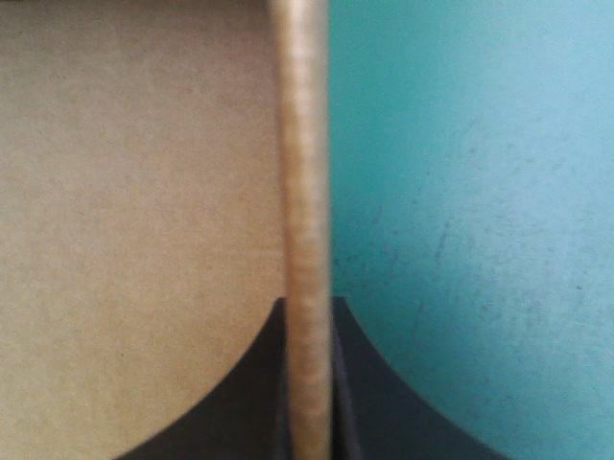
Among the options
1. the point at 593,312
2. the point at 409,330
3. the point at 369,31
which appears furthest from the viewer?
the point at 369,31

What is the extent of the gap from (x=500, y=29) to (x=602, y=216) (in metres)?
0.15

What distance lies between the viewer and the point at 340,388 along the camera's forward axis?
0.08 metres

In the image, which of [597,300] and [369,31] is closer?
[597,300]

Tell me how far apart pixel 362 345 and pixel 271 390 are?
0.02m

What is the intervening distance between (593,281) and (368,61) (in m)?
0.22

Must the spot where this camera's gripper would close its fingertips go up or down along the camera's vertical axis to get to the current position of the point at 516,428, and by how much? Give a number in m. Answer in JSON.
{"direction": "down", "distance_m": 0.089}

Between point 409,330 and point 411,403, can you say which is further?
point 409,330

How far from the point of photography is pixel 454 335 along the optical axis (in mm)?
289

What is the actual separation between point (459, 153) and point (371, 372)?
26.7 centimetres

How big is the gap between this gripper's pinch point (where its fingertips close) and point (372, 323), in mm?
198

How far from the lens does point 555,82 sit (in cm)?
31.5

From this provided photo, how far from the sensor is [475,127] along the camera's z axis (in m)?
0.33

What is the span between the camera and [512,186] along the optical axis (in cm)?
30.5

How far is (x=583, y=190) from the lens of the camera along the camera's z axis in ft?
0.94

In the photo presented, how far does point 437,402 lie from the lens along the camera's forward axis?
281 mm

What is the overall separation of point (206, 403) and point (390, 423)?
0.092 ft

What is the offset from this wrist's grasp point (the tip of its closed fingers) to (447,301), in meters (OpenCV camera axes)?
(0.087, 0.027, 0.175)

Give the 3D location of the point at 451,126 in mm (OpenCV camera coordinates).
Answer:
(102, -58, 335)

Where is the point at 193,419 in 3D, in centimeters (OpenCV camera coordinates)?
(-1.6, 3.1, 6.9)

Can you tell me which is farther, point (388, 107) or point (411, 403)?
point (388, 107)

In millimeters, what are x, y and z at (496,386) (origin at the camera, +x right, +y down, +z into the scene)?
(108, 102, 272)

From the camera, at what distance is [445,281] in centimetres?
30.2

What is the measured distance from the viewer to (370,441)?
0.207 feet

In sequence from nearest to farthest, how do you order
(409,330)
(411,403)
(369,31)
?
(411,403)
(409,330)
(369,31)

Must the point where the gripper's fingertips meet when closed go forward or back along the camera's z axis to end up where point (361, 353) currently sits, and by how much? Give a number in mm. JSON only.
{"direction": "back", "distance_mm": 31}
